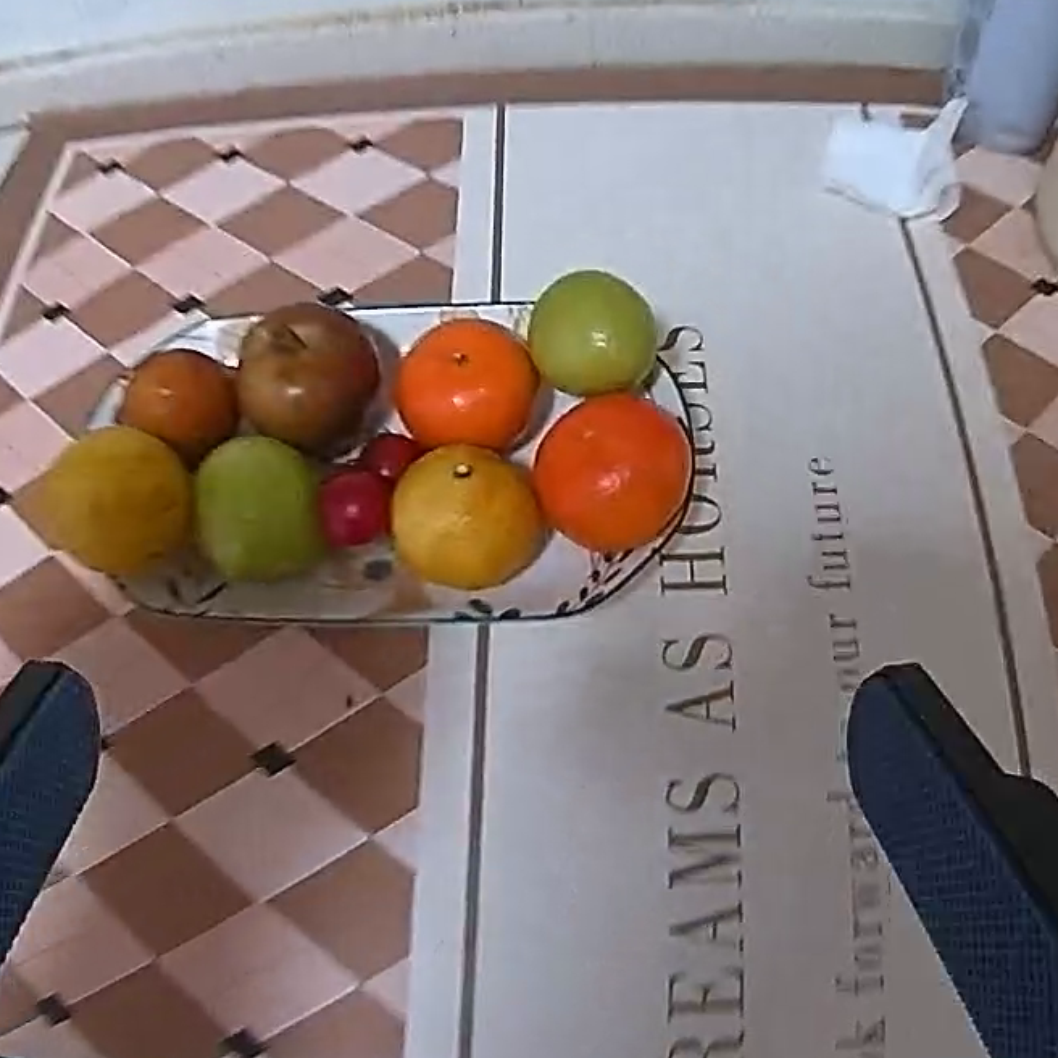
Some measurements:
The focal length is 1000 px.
- Suppose a robot must pull the brown apple, not push it, so it lines up with the image centre. Which side of the brown apple should the gripper hold, right or left?
- right
- Say the brown apple is blown rightward. Does it drift toward the edge or the middle of the image?
- the middle
